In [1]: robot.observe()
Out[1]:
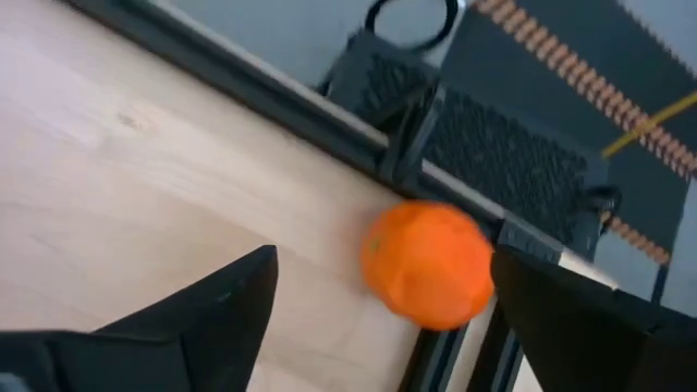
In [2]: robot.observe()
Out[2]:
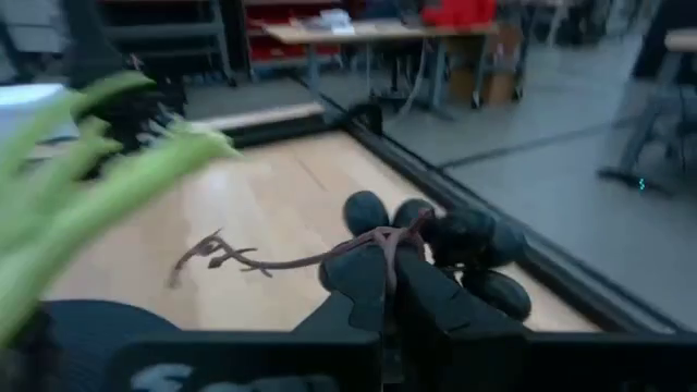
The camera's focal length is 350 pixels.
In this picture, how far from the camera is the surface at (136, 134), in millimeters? 538 millimeters
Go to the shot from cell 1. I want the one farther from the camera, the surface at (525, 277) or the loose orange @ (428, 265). the loose orange @ (428, 265)
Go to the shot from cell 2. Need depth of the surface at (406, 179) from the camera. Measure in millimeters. 506 millimeters
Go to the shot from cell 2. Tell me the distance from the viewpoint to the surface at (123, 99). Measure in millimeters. 493 millimeters
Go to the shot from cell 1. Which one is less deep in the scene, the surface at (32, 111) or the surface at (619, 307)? the surface at (619, 307)
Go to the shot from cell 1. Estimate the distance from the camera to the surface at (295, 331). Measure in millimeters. 213 millimeters
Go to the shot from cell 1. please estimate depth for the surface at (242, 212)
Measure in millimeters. 207 millimeters
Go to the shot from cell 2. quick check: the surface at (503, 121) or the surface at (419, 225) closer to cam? the surface at (419, 225)
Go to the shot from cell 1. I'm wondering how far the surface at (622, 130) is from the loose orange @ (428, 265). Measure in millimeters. 1934 millimeters
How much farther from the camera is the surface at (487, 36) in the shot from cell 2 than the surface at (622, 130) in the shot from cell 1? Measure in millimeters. 1274 millimeters
